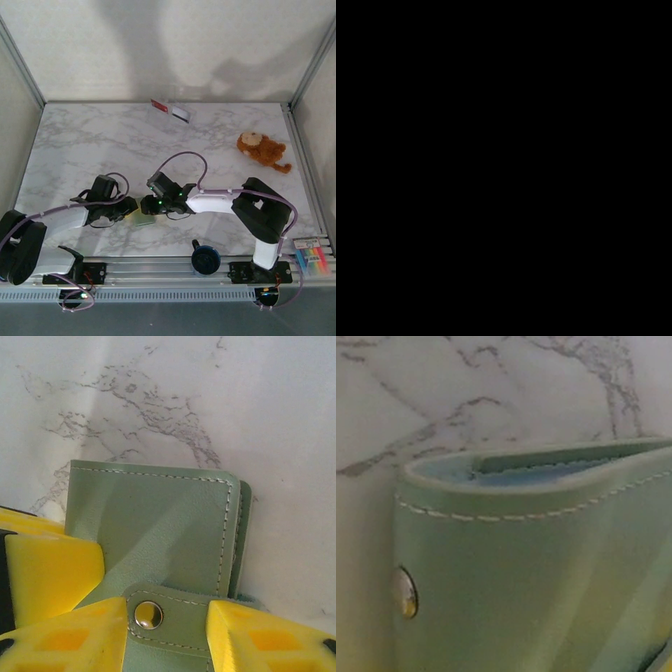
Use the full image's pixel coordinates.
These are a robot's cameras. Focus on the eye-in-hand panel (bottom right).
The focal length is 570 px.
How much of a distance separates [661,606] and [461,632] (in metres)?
0.056

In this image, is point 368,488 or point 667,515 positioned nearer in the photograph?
point 368,488

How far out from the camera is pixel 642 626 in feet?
0.364

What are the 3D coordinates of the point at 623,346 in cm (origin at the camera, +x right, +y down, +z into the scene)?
(2.2, -2.8, 10.5)

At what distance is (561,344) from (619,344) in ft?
0.049

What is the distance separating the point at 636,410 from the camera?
11.4cm

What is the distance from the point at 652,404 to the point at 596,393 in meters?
0.019

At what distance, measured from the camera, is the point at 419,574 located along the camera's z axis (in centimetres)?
7.3

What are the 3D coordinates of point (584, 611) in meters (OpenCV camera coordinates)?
(0.012, 0.017, 0.089)

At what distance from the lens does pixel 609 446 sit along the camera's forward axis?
10.5cm

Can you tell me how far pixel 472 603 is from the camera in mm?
73

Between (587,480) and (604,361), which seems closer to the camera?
(587,480)

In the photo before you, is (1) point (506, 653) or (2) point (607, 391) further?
(2) point (607, 391)

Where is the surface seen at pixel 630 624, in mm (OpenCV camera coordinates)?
(23, 23, 106)

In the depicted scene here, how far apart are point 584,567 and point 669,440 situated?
0.052 m

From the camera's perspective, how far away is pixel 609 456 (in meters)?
0.105

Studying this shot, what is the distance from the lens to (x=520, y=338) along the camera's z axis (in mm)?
88

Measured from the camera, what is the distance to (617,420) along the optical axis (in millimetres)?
111

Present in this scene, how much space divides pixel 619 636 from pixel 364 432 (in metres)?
0.059

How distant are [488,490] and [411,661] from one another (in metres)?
0.028

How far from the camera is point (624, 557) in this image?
0.094m
